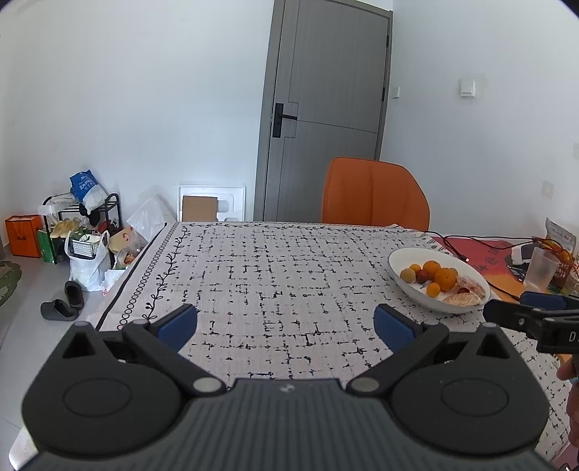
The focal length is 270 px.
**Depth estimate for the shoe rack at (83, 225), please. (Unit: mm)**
Roughly 1519 millimetres from the viewpoint.

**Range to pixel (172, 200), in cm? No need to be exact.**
Estimated at 175 centimetres.

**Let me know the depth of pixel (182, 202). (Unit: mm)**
That's 1719 millimetres.

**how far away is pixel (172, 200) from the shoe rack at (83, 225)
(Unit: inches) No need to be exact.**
Somewhere around 28 inches.

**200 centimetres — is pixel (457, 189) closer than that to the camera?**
yep

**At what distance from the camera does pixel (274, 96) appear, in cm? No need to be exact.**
Estimated at 158 centimetres.

